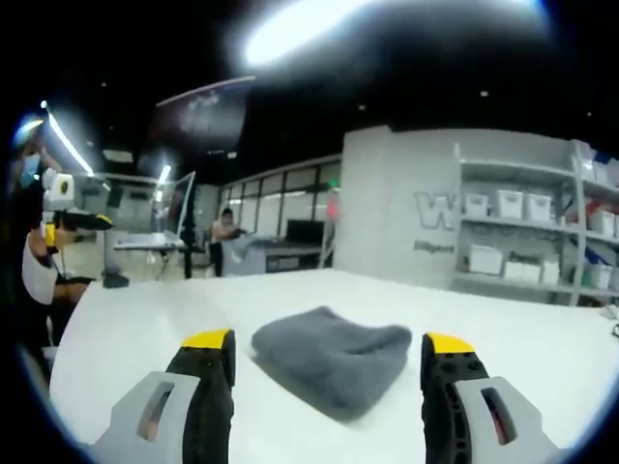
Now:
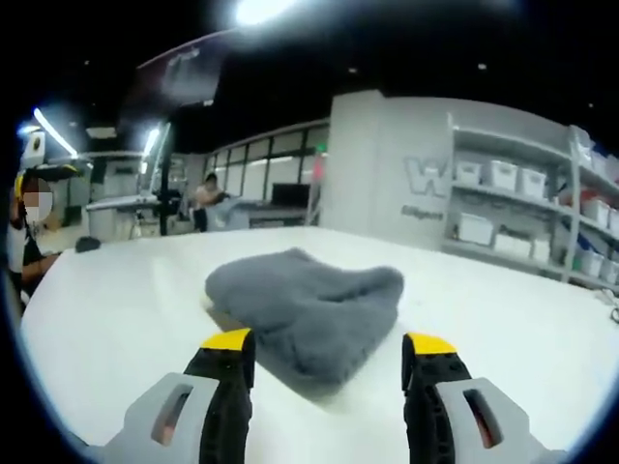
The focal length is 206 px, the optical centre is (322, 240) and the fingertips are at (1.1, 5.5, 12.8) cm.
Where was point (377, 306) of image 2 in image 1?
[391, 357]
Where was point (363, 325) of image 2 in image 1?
[380, 372]
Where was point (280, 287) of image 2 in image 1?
[314, 344]
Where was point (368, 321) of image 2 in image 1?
[384, 369]
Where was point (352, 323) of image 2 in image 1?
[372, 371]
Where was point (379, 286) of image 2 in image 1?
[392, 341]
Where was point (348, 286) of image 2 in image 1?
[368, 342]
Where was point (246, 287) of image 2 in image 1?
[287, 344]
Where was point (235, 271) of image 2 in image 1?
[275, 330]
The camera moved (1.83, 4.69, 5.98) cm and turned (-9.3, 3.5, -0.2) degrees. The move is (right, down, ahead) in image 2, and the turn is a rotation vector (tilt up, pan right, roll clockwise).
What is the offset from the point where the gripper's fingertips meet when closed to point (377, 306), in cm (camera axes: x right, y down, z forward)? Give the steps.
Same point in image 1: (391, 357)
Lens distortion: too large to triangulate
Depth ≈ 18.9 cm
Right of the camera ≈ 5.4 cm
Down from the camera ≈ 6.5 cm
From the fingertips = (right, down, depth) − fingertips = (5.4, 6.5, 18.9) − (1.1, 5.5, 12.8) = (4.3, 1.0, 6.1) cm
Between the fingers? no
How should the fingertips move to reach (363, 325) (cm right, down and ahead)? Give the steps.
Same point in image 1: (380, 372)
Lens distortion: too large to triangulate
Depth ≈ 16.3 cm
Right of the camera ≈ 3.5 cm
Down from the camera ≈ 7.2 cm
From the fingertips = (right, down, depth) − fingertips = (3.5, 7.2, 16.3) − (1.1, 5.5, 12.8) = (2.4, 1.7, 3.5) cm
Between the fingers? no
